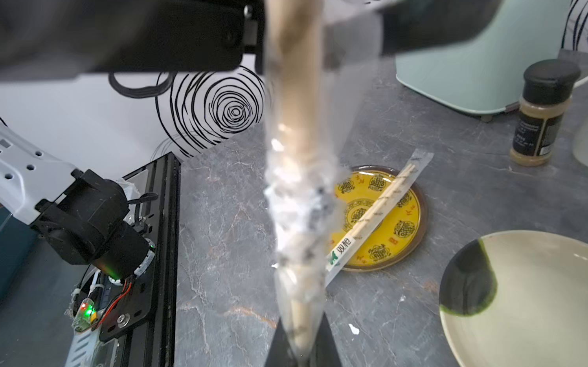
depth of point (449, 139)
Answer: Roughly 374 millimeters
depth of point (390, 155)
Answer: Roughly 393 millimeters
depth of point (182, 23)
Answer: Roughly 79 millimeters
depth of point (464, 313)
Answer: Roughly 223 millimeters
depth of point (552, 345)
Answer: Roughly 195 millimeters
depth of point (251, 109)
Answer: Roughly 662 millimeters
